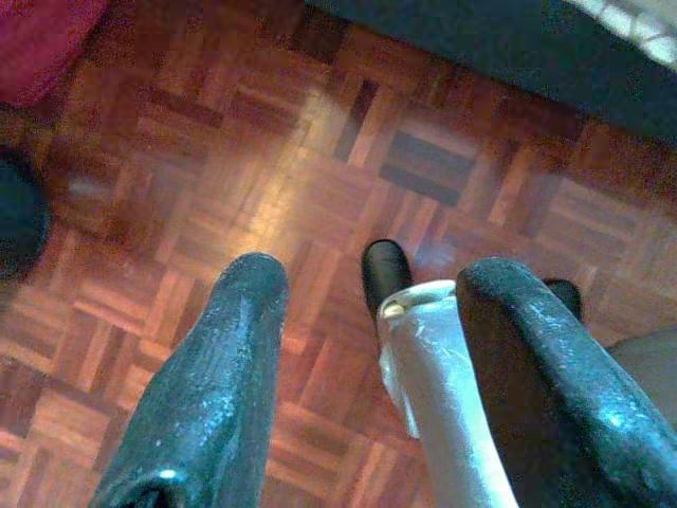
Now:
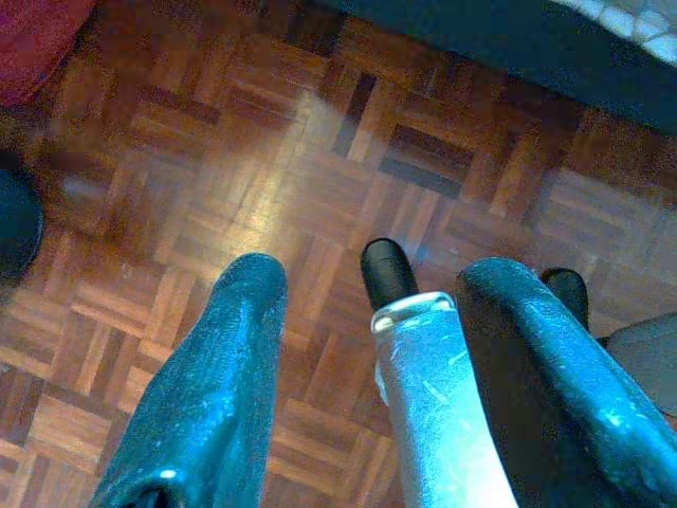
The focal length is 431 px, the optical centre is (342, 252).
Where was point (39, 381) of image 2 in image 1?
[41, 376]
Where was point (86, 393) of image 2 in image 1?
[86, 389]
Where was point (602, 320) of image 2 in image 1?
[601, 331]
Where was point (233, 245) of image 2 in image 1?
[233, 247]
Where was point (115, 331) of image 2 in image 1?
[116, 329]
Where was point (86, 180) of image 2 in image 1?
[91, 180]
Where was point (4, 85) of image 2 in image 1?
[14, 86]
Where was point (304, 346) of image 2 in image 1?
[300, 350]
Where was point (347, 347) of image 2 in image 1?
[343, 352]
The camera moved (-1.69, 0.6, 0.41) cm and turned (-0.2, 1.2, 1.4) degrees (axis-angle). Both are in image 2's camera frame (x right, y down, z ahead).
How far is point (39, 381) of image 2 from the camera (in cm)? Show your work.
In image 1: (41, 376)
Lens distortion: small
Without the rotation = (41, 376) rotated by (0.2, -1.2, -1.4) degrees = (31, 384)
Shift in x = 31 - 39 = -8 px, too small to triangulate
Depth by eye ≈ 70.9 cm
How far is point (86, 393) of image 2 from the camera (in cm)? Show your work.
In image 1: (86, 389)
Lens distortion: small
Without the rotation = (86, 389) rotated by (0.2, -1.2, -1.4) degrees = (77, 395)
Shift in x = 77 - 86 = -9 px, too small to triangulate
Depth by eye ≈ 70.7 cm
